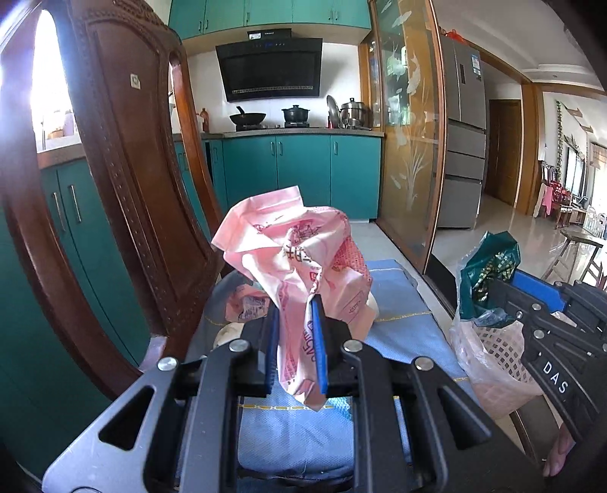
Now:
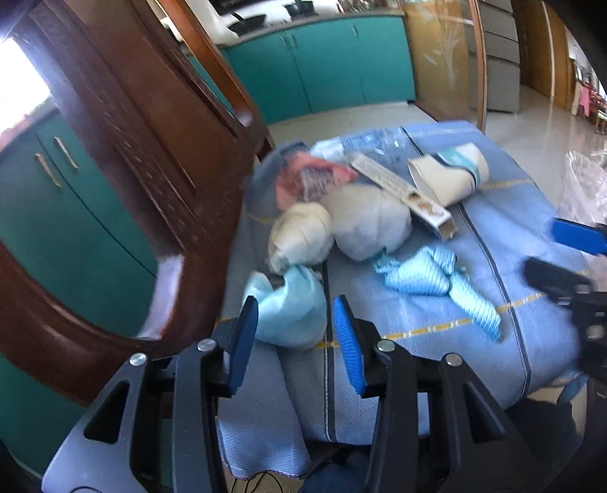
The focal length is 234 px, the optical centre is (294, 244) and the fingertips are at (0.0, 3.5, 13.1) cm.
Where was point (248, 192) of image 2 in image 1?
[209, 300]
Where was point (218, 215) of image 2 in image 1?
[190, 311]
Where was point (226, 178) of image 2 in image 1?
[198, 288]
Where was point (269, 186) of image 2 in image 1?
[223, 299]
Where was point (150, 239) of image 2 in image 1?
[142, 308]
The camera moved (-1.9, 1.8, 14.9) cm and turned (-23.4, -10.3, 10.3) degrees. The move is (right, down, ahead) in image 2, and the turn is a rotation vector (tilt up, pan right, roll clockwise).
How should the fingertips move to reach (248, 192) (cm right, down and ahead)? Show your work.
Same point in image 1: (209, 300)
Lens distortion: too large to triangulate
Estimated depth: about 28.5 cm
Right of the camera: about -5.8 cm
Down from the camera: about -6.5 cm
From the fingertips = (right, down, depth) - fingertips = (-5.8, -6.5, 28.5) - (0.0, 3.5, 13.1) = (-5.8, -10.0, 15.4) cm
If I closed now, would that point be between the fingertips? no
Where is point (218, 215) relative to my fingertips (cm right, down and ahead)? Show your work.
Same point in image 1: (190, 311)
Lens distortion: too large to triangulate
Estimated depth: about 19.0 cm
Right of the camera: about -6.5 cm
Down from the camera: about -2.4 cm
From the fingertips = (right, down, depth) - fingertips = (-6.5, -2.4, 19.0) - (0.0, 3.5, 13.1) = (-6.5, -5.9, 5.9) cm
If I closed now, would that point be between the fingertips? no
